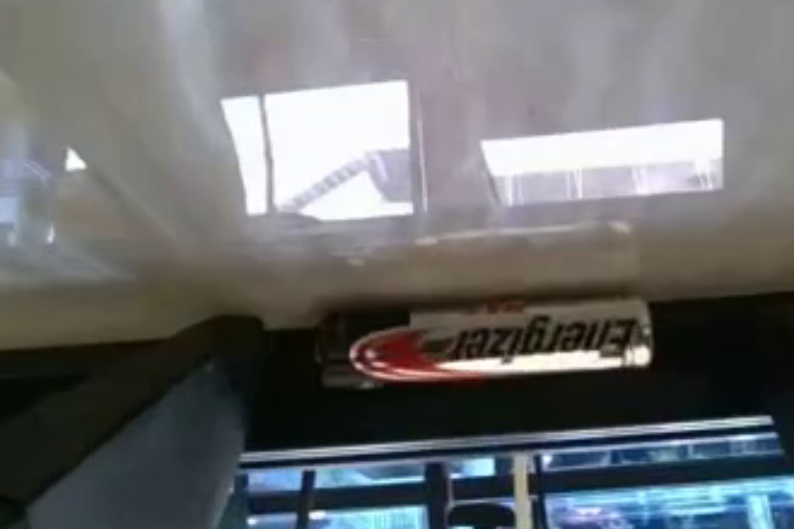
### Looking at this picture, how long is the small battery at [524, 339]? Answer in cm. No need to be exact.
About 4 cm

